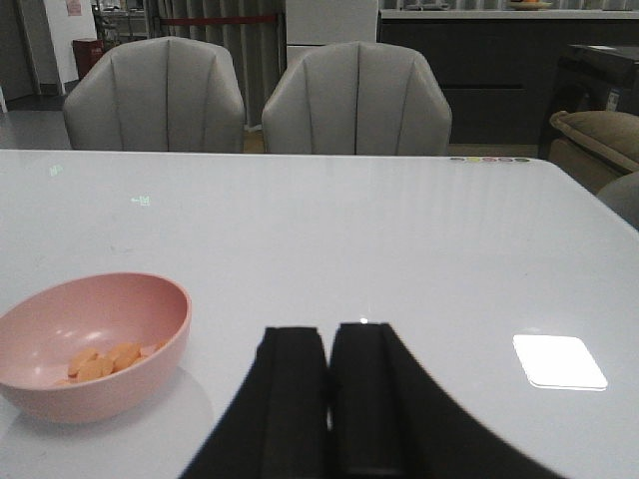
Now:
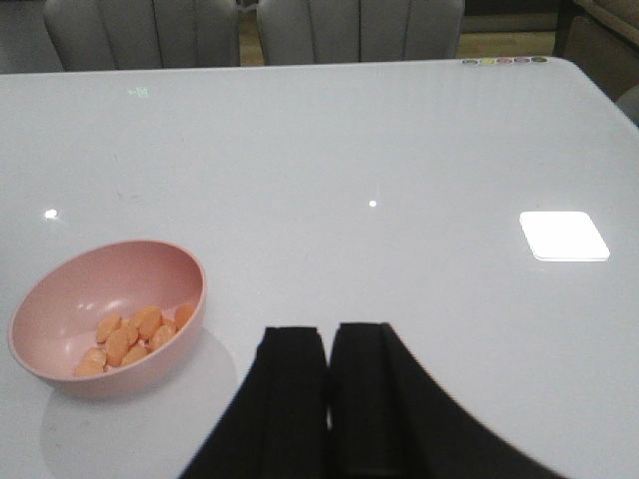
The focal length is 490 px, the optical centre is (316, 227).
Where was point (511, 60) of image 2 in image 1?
[496, 159]
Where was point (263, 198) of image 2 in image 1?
[255, 256]
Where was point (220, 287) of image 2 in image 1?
[204, 332]
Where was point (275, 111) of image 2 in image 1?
[273, 187]
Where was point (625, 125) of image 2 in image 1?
[607, 214]
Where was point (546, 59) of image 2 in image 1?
[529, 160]
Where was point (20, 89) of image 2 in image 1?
[30, 160]
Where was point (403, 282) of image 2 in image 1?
hidden
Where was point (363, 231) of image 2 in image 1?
[355, 288]
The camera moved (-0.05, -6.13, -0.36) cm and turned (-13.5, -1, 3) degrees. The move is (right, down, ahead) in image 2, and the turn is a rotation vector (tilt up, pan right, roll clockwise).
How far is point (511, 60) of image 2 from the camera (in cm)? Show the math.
Same point in image 1: (496, 159)
Lens distortion: small
Without the rotation = (496, 159) rotated by (13.5, 1, -3) degrees = (511, 23)
Disparity in y = 23 − 60 = -37 px
Pixels from centre = 23 − 227 = -204 px
Depth = (focal length × move down − pixels from centre × move ahead) ÷ disparity = (490 × (-6.13) − (-204) × (-0.36)) ÷ (-37) = (-3003.7 − 73.44) ÷ (-37) = -3077.14 ÷ (-37) = 83.2 cm
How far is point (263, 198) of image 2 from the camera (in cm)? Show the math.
Same point in image 1: (255, 256)
Lens distortion: small
Without the rotation = (255, 256) rotated by (13.5, 1, -3) degrees = (262, 143)
Disparity in y = 143 − 198 = -55 px
Pixels from centre = 143 − 227 = -84 px
Depth = (focal length × move down − pixels from centre × move ahead) ÷ disparity = (490 × (-6.13) − (-84) × (-0.36)) ÷ (-55) = (-3003.7 − 30.24) ÷ (-55) = -3033.94 ÷ (-55) = 55.2 cm
